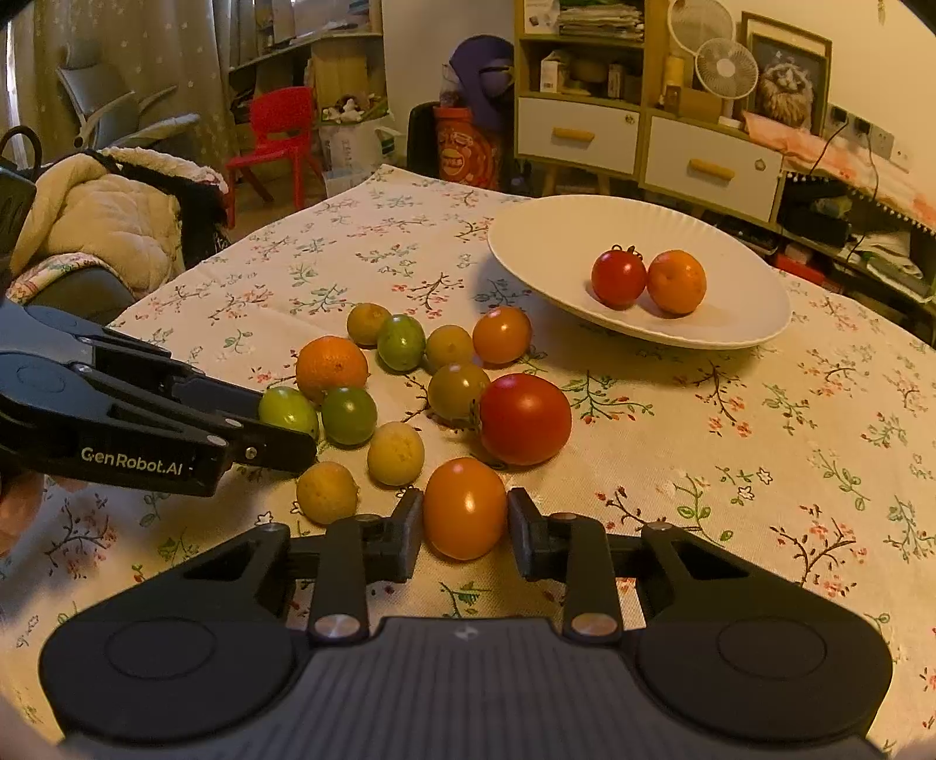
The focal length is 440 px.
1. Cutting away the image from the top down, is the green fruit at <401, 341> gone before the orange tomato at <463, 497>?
Yes
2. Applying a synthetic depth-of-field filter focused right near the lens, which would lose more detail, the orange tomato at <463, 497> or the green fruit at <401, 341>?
The green fruit
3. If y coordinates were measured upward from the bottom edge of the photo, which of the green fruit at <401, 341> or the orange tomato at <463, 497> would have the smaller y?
The orange tomato
